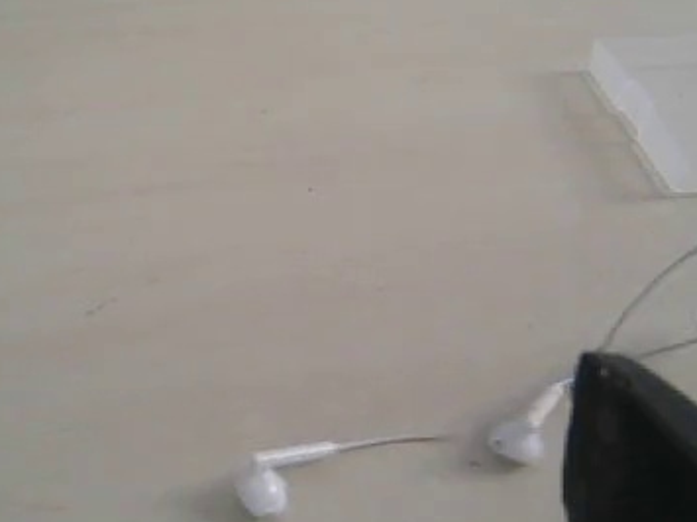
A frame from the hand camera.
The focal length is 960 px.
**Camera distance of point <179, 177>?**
435 millimeters

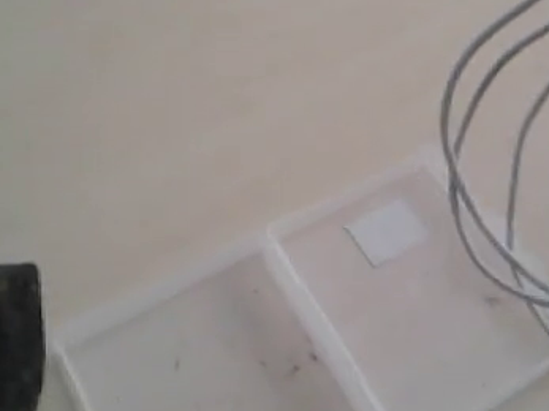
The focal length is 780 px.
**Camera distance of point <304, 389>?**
323 millimeters

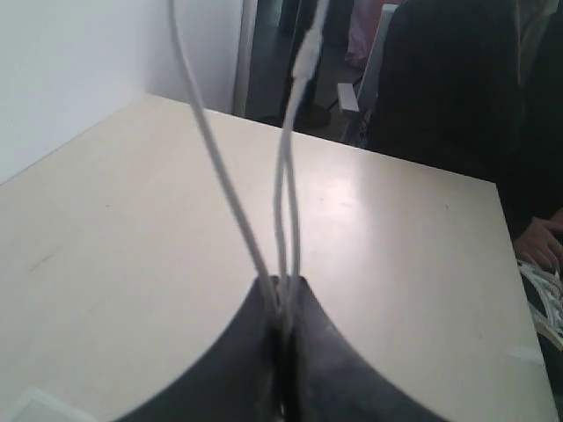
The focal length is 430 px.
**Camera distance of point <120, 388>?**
384 millimeters

